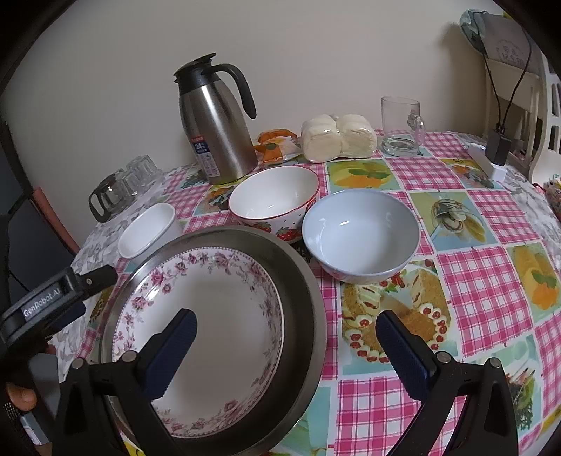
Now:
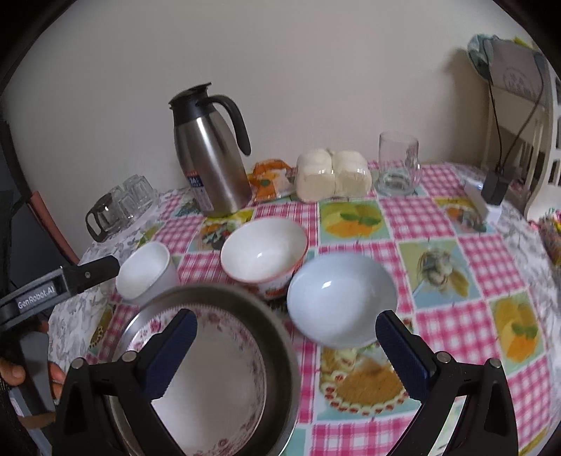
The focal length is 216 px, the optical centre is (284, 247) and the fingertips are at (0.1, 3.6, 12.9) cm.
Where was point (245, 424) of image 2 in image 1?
[259, 378]
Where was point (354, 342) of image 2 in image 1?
[380, 272]
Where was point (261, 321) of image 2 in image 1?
[275, 254]
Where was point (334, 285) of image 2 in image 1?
[353, 220]
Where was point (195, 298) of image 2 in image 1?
[201, 242]
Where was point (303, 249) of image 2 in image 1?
[315, 190]
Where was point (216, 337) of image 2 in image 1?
[225, 284]
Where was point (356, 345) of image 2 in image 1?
[381, 280]
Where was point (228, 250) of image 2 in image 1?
[236, 196]
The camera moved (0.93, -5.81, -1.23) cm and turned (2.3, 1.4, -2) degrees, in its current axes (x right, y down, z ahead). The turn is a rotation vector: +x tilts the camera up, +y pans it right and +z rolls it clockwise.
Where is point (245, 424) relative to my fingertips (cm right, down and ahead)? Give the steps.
Same point in image 1: (259, 378)
Lens distortion: too large to triangulate
Depth ≈ 14.0 cm
Right of the camera ≈ -3.4 cm
Down from the camera ≈ 15.6 cm
Offset = (right, down, depth) − fingertips = (-3.4, 15.6, 14.0) − (0.1, 3.6, 12.9) = (-3.5, 12.0, 1.1) cm
If I closed now, would that point be between the fingertips? no
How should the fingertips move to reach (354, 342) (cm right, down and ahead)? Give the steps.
Same point in image 1: (380, 272)
Lens distortion: too large to triangulate
Depth ≈ 18.7 cm
Right of the camera ≈ 6.8 cm
Down from the camera ≈ 9.2 cm
Offset = (right, down, depth) − fingertips = (6.8, 9.2, 18.7) − (0.1, 3.6, 12.9) = (6.7, 5.6, 5.8) cm
If I closed now, would that point be between the fingertips? no
